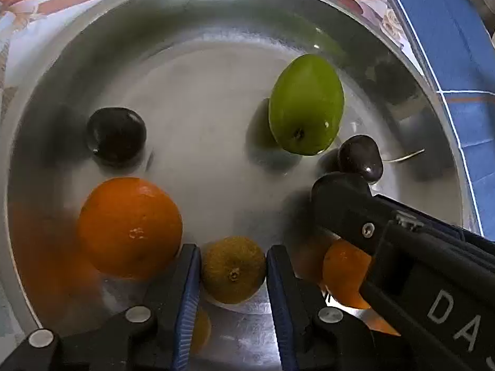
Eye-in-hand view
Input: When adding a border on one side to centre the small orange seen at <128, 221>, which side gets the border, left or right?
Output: left
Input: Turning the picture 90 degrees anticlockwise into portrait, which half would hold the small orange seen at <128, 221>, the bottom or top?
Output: bottom
